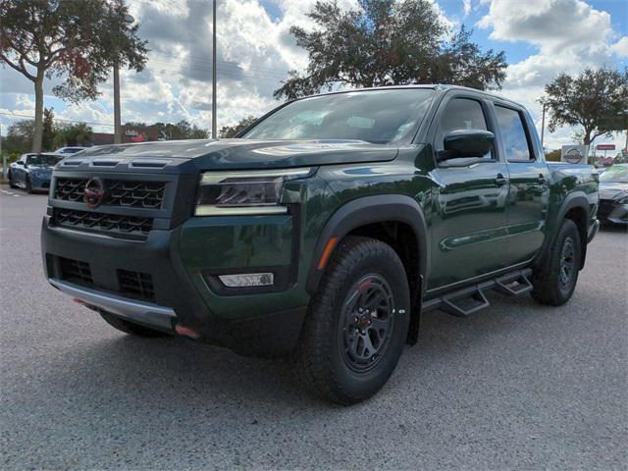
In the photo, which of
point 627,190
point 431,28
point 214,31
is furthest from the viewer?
point 431,28

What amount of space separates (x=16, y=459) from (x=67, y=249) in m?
1.03

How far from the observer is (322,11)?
27750mm

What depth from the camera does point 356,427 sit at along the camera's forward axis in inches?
108

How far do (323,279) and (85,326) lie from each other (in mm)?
2380

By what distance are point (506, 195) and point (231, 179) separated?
2.43 m

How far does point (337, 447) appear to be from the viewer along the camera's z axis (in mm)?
2541

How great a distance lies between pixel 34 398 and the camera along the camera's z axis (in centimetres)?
296

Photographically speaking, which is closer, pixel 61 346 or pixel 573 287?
pixel 61 346

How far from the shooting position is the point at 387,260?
2.99m

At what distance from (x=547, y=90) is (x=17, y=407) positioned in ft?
153

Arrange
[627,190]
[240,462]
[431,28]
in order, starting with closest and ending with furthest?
[240,462], [627,190], [431,28]

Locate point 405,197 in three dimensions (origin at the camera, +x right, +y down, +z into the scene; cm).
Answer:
(52, -21, 309)

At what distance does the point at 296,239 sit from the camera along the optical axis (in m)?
2.50

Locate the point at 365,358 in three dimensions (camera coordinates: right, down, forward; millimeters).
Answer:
(281, 671, 2986)

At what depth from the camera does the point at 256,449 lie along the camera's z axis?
2.51 metres

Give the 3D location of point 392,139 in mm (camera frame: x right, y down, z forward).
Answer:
(495, -600, 3436)

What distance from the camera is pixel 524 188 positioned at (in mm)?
4395

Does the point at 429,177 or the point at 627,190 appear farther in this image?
the point at 627,190

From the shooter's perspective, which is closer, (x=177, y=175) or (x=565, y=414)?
(x=177, y=175)

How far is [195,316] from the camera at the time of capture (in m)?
2.46

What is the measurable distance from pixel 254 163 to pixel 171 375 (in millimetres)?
1537

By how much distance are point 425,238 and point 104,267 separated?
5.84 ft
